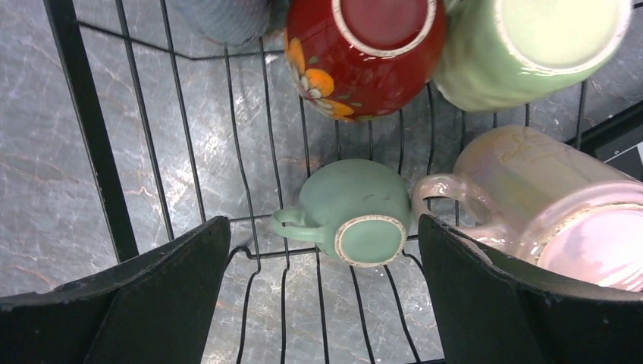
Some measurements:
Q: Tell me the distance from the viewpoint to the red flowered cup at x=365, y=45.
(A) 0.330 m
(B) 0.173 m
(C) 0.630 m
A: (B)
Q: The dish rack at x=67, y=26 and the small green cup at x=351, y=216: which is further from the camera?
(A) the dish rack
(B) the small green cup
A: (B)
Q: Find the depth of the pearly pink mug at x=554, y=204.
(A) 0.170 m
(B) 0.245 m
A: (A)
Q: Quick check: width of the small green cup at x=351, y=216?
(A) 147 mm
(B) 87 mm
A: (B)
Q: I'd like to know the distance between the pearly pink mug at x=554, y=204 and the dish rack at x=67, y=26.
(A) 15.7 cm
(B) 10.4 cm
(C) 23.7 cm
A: (C)
